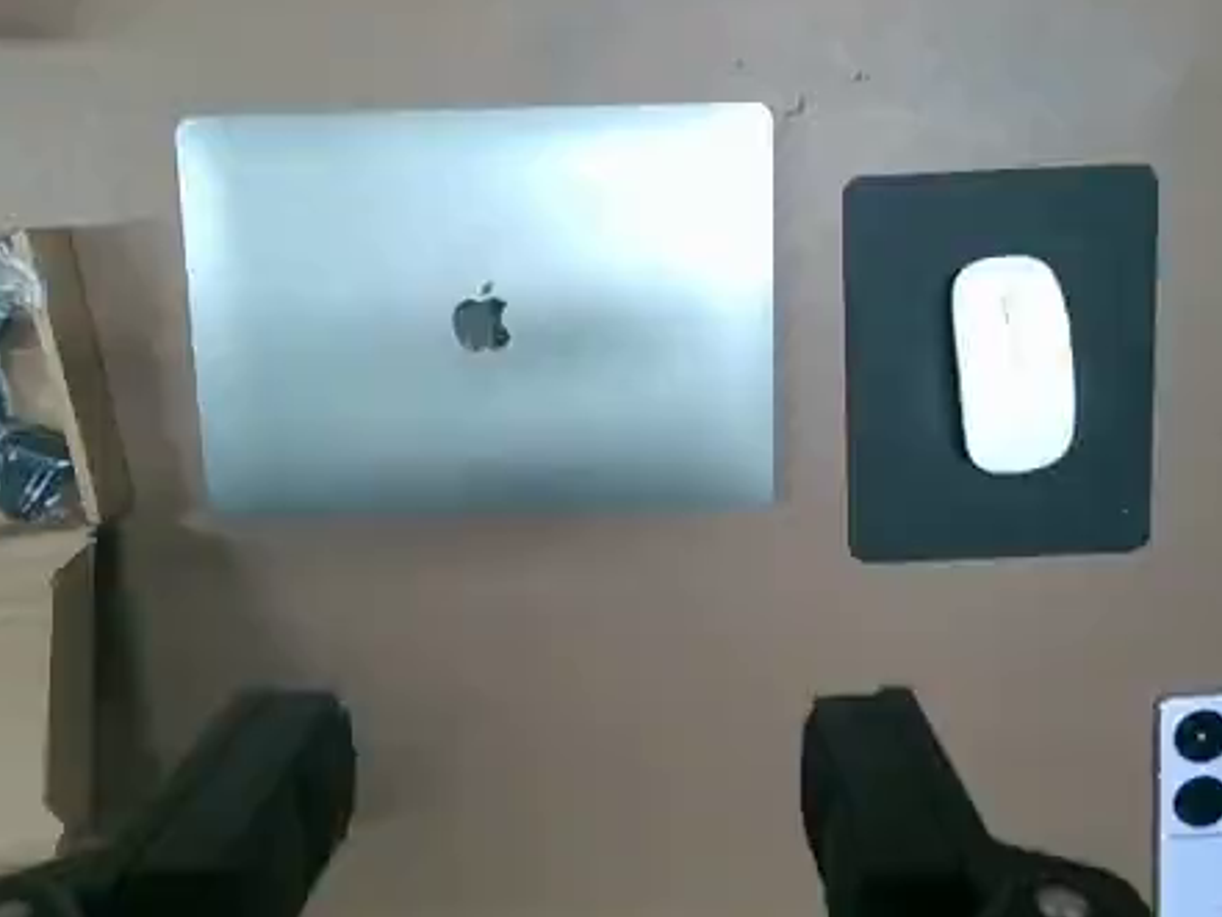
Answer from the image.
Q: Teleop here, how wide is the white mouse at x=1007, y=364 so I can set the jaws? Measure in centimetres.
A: 6.0 centimetres
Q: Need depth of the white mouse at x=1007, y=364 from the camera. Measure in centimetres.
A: 54.3 centimetres
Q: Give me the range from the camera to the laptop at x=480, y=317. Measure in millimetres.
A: 563 millimetres
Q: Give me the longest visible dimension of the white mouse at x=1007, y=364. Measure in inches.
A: 4.5 inches
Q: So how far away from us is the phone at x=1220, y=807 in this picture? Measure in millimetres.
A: 602 millimetres
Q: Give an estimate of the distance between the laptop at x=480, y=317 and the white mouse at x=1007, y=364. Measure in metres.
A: 0.272 metres
